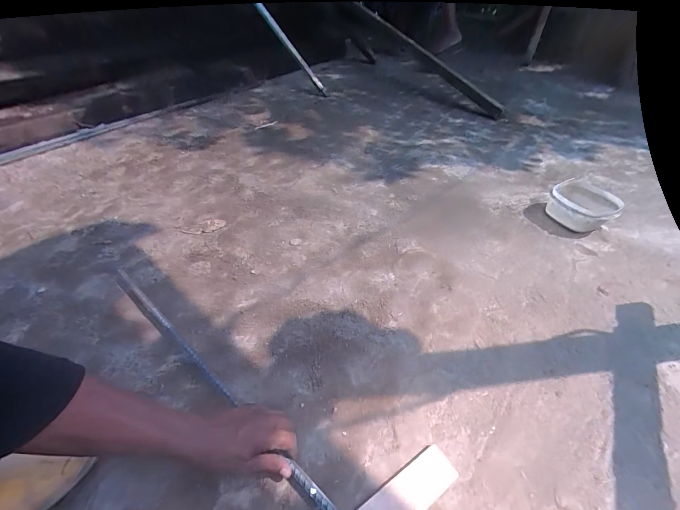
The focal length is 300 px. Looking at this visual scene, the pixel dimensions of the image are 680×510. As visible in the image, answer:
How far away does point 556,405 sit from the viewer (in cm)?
52.5

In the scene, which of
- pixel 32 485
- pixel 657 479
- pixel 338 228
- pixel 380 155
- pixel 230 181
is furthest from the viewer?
pixel 380 155

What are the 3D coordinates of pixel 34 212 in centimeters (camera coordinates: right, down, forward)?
(-84.8, -11.9, 83.9)

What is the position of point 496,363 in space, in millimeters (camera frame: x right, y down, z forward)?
(298, 206, 574)

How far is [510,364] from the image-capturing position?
22.54 inches

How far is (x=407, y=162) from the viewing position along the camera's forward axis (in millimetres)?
1091

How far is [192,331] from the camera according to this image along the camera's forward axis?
59.0 centimetres

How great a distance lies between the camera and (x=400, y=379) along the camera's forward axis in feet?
1.781

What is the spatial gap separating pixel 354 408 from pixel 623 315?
0.628 m

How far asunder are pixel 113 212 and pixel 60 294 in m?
0.292

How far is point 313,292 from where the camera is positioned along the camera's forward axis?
2.210ft

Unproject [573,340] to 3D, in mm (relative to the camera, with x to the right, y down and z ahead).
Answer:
(474, 173, 612)

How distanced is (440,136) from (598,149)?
634mm

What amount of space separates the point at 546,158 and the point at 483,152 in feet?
0.759

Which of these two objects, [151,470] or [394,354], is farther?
[394,354]

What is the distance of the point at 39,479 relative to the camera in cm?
37.8

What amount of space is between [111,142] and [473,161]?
4.444 ft

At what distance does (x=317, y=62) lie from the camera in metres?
1.685

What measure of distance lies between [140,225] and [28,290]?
26.2 cm

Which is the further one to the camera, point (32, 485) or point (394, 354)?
point (394, 354)

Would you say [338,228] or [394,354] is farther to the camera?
[338,228]

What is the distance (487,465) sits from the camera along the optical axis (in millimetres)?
457

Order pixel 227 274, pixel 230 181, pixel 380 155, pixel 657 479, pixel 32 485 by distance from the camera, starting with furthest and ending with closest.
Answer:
1. pixel 380 155
2. pixel 230 181
3. pixel 227 274
4. pixel 657 479
5. pixel 32 485
